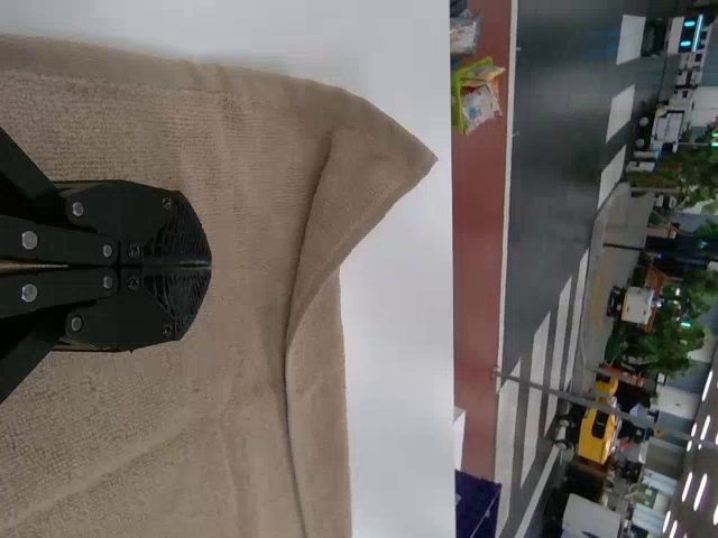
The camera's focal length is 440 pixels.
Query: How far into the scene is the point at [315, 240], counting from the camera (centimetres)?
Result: 27.2 centimetres.
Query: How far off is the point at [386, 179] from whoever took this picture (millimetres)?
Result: 267 millimetres.
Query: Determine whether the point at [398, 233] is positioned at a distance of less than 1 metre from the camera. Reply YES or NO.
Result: YES.
